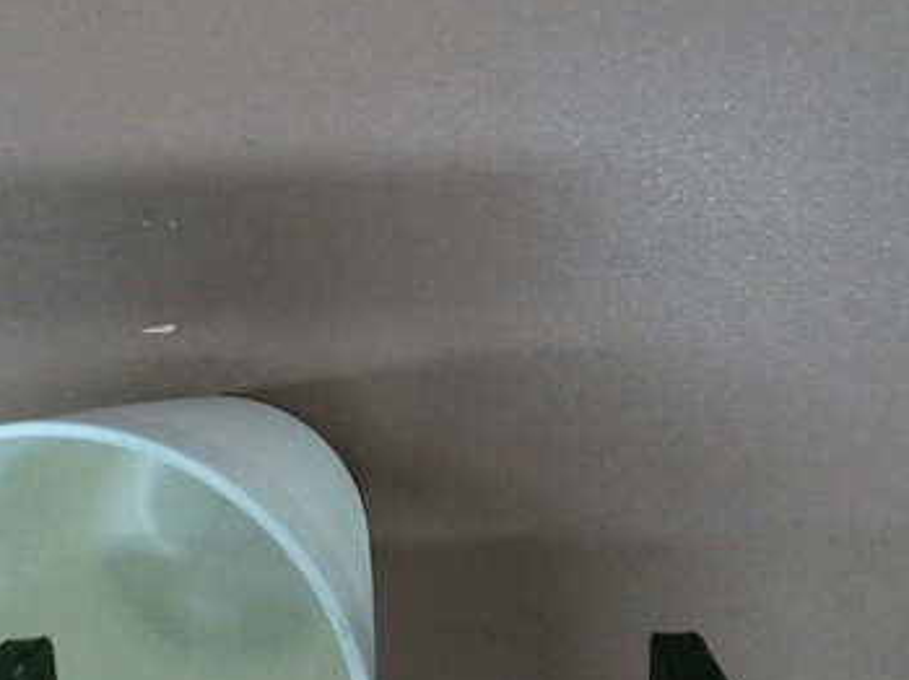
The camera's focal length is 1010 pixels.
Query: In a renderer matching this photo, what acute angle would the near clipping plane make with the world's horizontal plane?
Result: 7°
